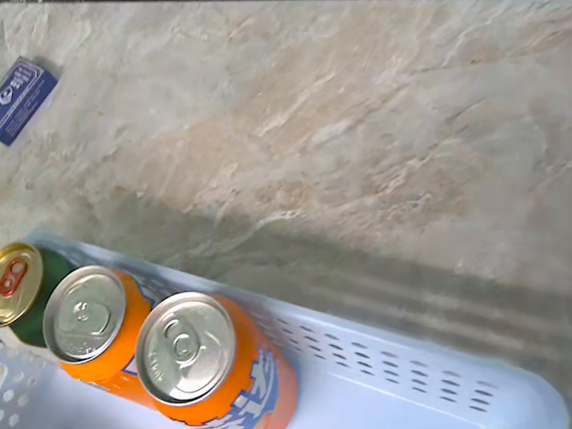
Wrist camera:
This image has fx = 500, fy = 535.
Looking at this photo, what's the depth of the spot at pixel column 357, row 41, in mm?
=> about 493 millimetres
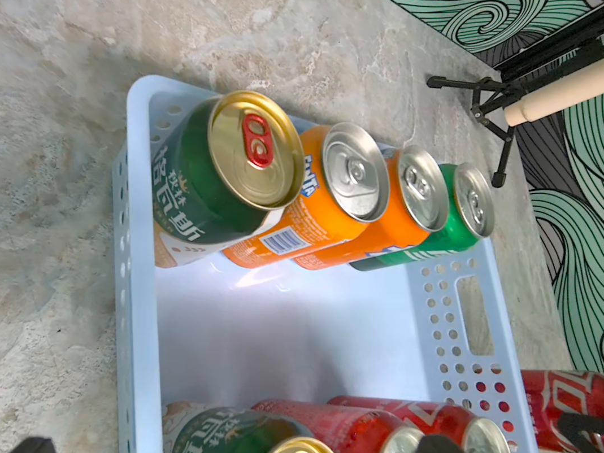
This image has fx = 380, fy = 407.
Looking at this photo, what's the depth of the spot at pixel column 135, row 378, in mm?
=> about 143 millimetres
